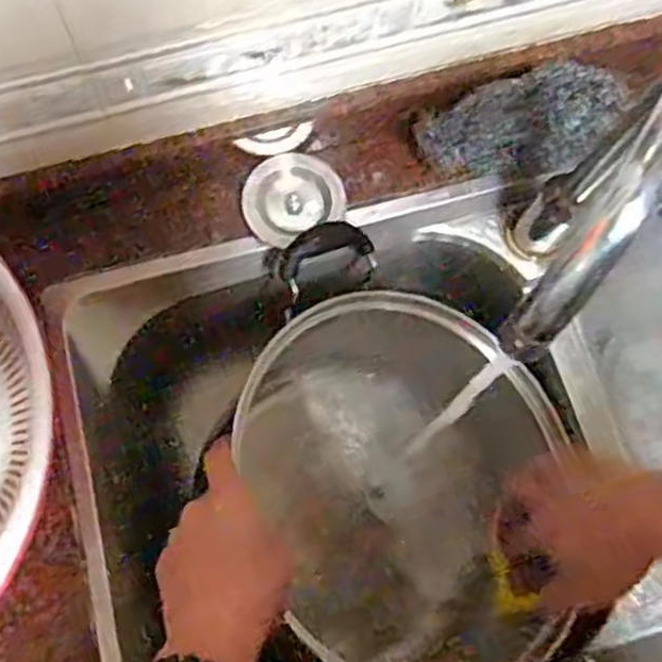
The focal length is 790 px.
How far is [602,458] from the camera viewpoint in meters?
0.648

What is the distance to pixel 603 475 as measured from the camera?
0.647m

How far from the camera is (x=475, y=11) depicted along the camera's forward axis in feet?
1.810

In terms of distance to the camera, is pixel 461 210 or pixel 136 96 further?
pixel 461 210

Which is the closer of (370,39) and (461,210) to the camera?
(370,39)

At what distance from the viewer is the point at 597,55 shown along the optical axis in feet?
2.111

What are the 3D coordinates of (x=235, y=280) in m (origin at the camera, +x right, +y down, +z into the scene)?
(-0.083, -0.046, 0.668)

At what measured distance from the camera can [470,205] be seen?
0.664 m

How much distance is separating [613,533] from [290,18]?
449 millimetres

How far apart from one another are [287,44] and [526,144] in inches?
8.21

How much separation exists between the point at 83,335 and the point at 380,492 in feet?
0.992

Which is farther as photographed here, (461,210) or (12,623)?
(461,210)

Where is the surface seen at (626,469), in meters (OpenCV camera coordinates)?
(0.223, 0.101, 0.642)

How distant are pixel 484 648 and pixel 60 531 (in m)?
0.328

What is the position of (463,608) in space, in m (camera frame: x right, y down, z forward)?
(0.099, 0.208, 0.649)

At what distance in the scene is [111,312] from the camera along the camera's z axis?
63.2 centimetres

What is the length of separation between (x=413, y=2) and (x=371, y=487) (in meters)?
0.424

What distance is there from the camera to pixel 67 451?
600mm

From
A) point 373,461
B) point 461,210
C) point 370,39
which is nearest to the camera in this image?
point 370,39

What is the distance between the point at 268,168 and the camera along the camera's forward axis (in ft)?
2.071

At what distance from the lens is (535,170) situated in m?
0.632

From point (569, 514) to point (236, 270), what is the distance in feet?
1.071

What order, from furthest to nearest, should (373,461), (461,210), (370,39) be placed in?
1. (373,461)
2. (461,210)
3. (370,39)
